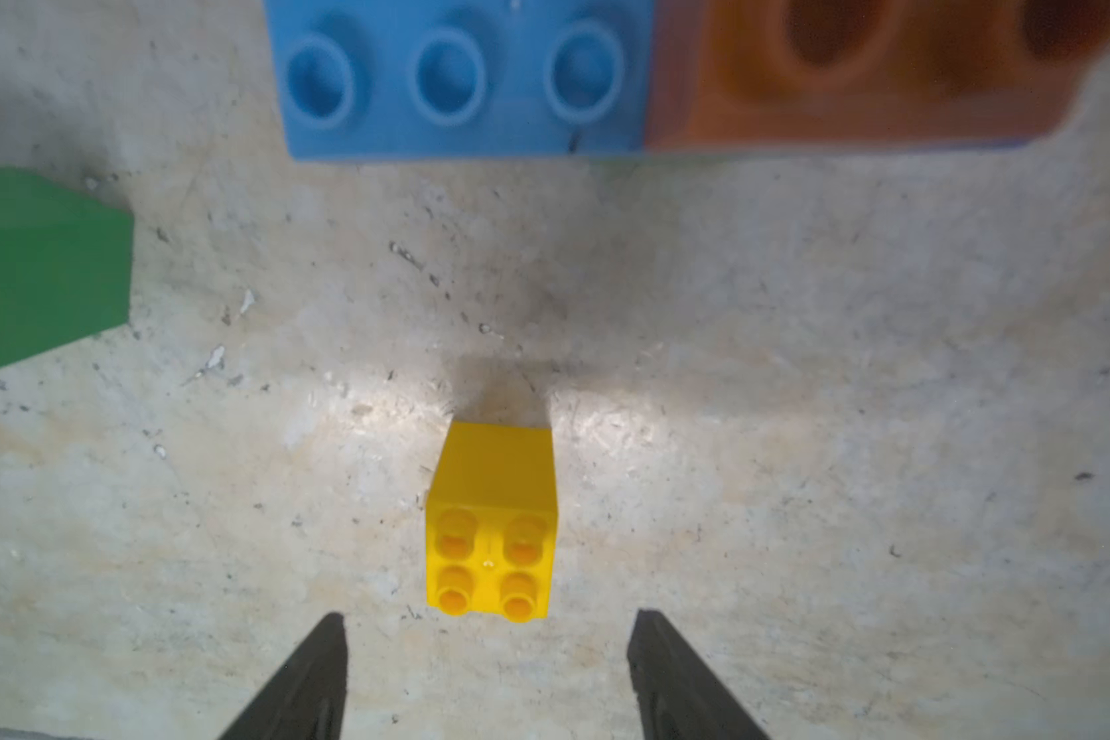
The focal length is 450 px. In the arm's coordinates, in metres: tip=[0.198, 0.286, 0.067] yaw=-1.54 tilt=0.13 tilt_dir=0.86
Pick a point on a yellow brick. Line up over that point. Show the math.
Yellow brick: pixel (493, 495)
Going straight down, the gripper lands at: (506, 559)
Error right in the image ~ -0.004 m
Error up in the image ~ 0.012 m
Image right, in the arm's axes = (cos(yaw), sin(yaw)) = (cos(-1.54), sin(-1.54)) = (0.031, -1.000)
Image up, in the arm's axes = (-sin(yaw), cos(yaw)) = (1.000, 0.031)
Move = error right * image right + error up * image up = -0.004 * (0.031, -1.000) + 0.012 * (1.000, 0.031) = (0.012, 0.004) m
New position = tip + move = (0.198, 0.286) + (0.012, 0.004) = (0.210, 0.290) m
Length of the move = sqrt(0.012**2 + 0.004**2) = 0.013 m
Lined up before moving (within 0.02 m)? 0.013 < 0.02, so yes
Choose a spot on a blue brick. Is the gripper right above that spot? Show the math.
Blue brick: pixel (444, 50)
Going straight down, the gripper lands at: (506, 559)
Error right in the image ~ -0.007 m
Error up in the image ~ 0.095 m
Image right, in the arm's axes = (cos(yaw), sin(yaw)) = (cos(-1.54), sin(-1.54)) = (0.031, -1.000)
Image up, in the arm's axes = (-sin(yaw), cos(yaw)) = (1.000, 0.031)
Move = error right * image right + error up * image up = -0.007 * (0.031, -1.000) + 0.095 * (1.000, 0.031) = (0.095, 0.010) m
New position = tip + move = (0.198, 0.286) + (0.095, 0.010) = (0.293, 0.296) m
Length of the move = sqrt(0.095**2 + 0.010**2) = 0.096 m
Lined up (within 0.02 m)? 0.096 >= 0.02, so no
